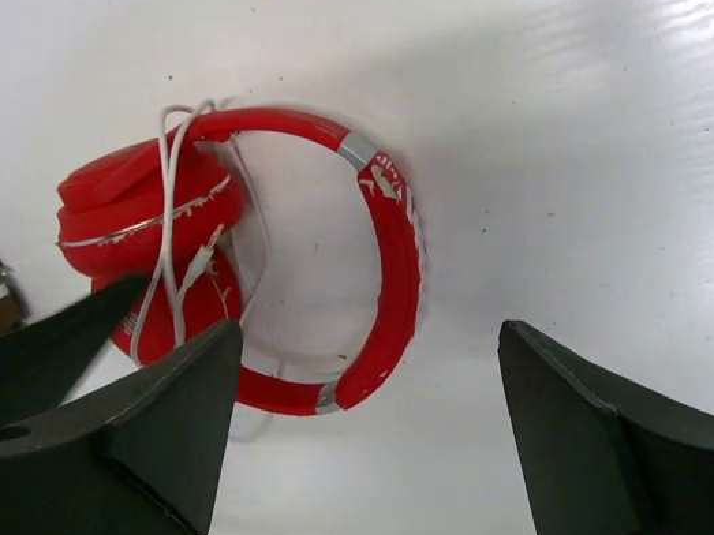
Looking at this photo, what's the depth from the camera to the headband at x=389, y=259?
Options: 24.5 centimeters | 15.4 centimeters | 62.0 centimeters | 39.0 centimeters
24.5 centimeters
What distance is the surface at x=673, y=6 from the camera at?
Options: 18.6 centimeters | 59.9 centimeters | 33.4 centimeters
18.6 centimeters
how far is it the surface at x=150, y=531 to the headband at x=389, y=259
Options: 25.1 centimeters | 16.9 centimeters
16.9 centimeters
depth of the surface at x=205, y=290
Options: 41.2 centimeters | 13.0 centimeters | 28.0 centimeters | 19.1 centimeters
28.0 centimeters
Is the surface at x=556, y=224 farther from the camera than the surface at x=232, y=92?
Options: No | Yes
No
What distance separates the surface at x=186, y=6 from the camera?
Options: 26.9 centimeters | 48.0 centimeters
26.9 centimeters
